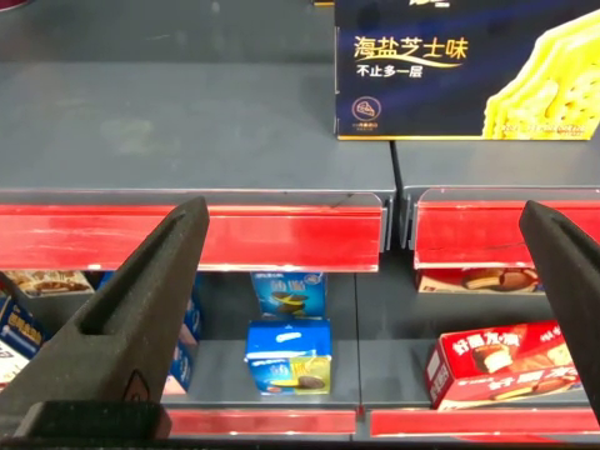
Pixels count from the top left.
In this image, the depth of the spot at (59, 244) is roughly 24.9 centimeters.
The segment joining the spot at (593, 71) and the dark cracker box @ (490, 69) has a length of 5.6 centimeters.
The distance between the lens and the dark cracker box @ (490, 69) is 21.2 centimeters.
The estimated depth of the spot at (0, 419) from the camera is 6.6 centimeters.
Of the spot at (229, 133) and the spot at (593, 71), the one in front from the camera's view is the spot at (593, 71).
